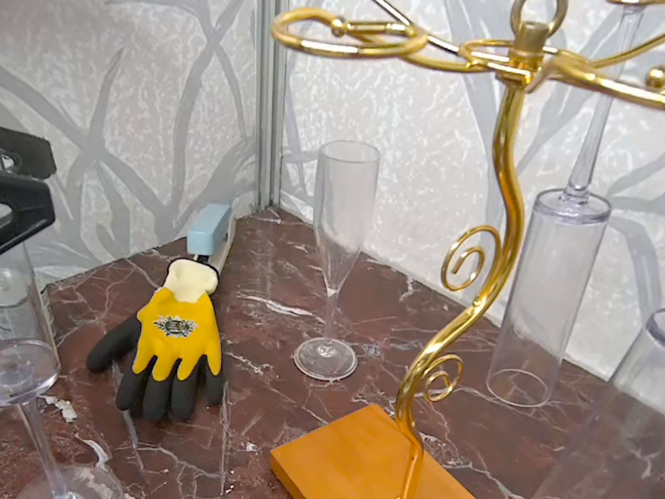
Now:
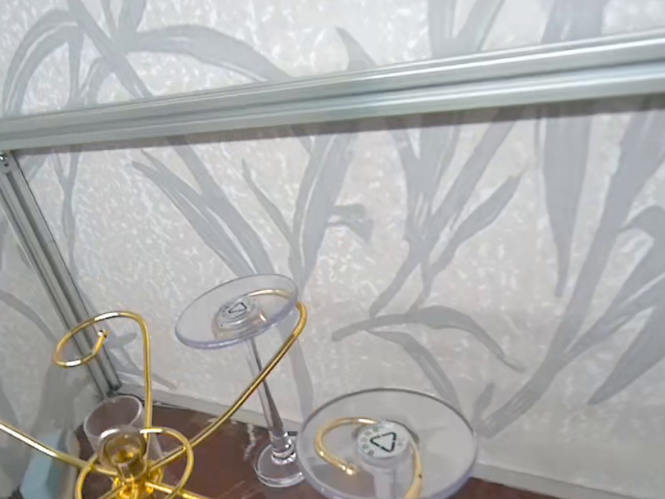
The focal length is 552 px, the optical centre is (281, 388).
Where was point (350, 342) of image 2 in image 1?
hidden
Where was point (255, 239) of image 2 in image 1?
hidden
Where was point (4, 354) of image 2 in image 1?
[200, 113]
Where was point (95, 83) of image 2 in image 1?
out of view
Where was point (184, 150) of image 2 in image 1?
out of view
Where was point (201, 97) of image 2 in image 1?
out of view
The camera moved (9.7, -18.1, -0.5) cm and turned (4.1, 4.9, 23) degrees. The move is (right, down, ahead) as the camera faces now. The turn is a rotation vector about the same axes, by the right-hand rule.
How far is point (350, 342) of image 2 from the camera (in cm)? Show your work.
Match in image 1: hidden, so can't triangulate
Depth by eye ~ 65.8 cm
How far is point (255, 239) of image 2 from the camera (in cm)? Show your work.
Match in image 1: hidden, so can't triangulate
Depth by eye ~ 63.7 cm
